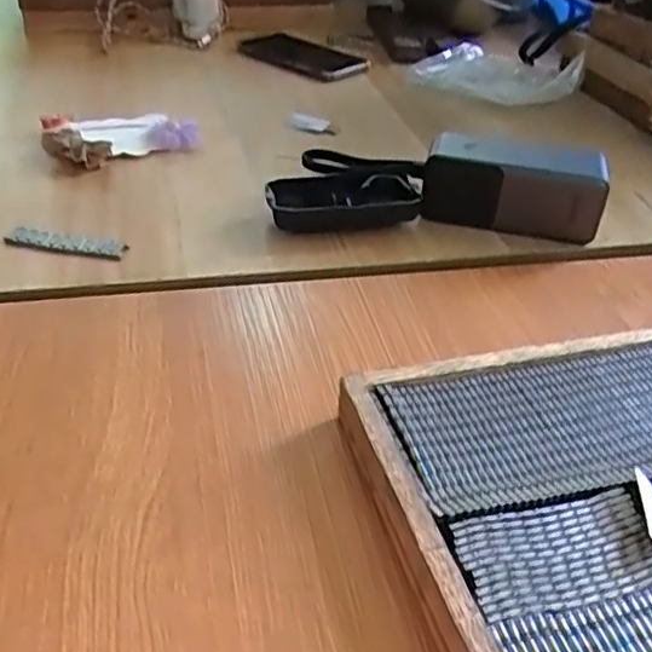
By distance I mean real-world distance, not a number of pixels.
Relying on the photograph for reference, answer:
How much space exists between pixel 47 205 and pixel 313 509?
0.354 meters

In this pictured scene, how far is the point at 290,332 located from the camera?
1.441 ft

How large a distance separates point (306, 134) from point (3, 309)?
34.6cm

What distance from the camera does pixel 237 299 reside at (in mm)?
462

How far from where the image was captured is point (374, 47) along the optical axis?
0.886 metres

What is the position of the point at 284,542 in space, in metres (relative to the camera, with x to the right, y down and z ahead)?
(-0.018, 0.095, 0.319)

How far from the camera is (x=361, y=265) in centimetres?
50.0

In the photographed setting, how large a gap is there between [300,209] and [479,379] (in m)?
0.196

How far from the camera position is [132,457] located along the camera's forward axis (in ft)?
1.136

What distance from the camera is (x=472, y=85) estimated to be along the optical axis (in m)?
0.808

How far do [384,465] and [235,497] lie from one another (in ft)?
0.238

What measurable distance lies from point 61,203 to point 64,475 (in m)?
0.286

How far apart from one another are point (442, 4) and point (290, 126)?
510 millimetres

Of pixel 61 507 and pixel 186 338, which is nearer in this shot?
pixel 61 507

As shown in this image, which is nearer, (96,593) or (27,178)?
(96,593)

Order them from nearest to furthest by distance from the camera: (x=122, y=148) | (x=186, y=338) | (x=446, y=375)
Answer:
(x=446, y=375)
(x=186, y=338)
(x=122, y=148)

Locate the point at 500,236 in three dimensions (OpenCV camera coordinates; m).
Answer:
(0.129, -0.067, 0.535)

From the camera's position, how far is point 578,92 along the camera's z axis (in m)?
0.790

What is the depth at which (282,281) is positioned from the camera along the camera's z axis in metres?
0.477

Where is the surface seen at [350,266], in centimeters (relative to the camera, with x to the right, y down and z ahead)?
(1.7, -4.1, 49.6)

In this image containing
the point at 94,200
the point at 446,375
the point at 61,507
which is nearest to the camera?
the point at 61,507

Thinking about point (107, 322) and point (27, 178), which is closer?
point (107, 322)

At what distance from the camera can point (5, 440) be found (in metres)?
0.351
